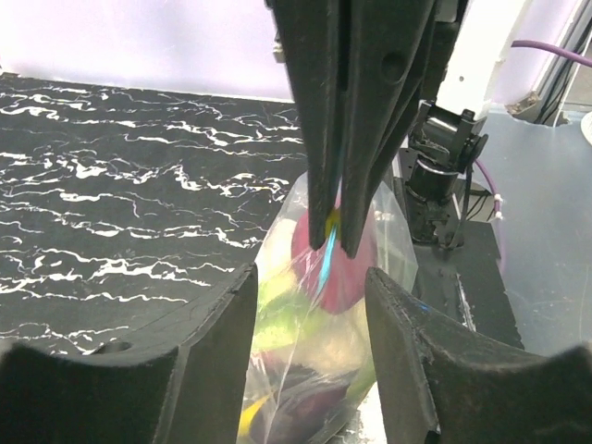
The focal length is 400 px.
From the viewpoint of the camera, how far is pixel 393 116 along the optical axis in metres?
0.154

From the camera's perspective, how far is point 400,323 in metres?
0.088

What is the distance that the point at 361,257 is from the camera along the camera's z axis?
0.585 ft

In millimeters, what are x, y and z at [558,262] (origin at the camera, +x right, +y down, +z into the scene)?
(339, 52, 497)

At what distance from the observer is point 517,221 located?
0.546 m

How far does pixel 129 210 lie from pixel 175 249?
0.096 meters

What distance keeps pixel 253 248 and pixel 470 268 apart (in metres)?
0.269

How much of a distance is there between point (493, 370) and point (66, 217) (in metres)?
0.569

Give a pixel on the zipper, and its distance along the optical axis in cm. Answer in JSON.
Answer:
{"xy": [329, 261], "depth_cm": 16.4}

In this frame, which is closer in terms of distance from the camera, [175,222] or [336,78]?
[336,78]

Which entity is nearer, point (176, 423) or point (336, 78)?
point (176, 423)

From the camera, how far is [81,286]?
0.448 m

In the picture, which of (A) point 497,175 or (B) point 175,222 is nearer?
(B) point 175,222

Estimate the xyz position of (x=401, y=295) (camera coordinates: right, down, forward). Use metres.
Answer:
(0.029, 0.020, 0.107)

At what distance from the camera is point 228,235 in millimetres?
508

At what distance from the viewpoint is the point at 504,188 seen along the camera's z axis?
595 mm

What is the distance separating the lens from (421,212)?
53.9 centimetres

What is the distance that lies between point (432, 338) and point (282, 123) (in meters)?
0.638
